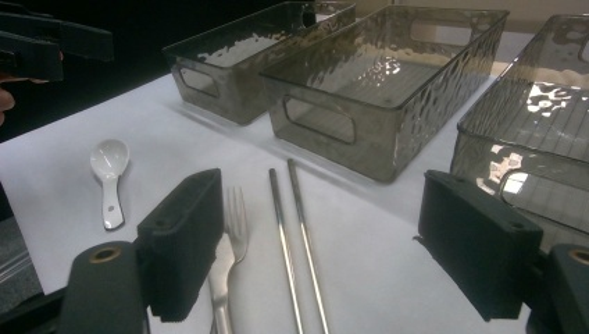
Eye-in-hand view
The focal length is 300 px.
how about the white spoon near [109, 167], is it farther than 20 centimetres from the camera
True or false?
true
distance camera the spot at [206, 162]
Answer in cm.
It's about 33.1 centimetres away.
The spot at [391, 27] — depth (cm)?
Maybe 44.6 centimetres.
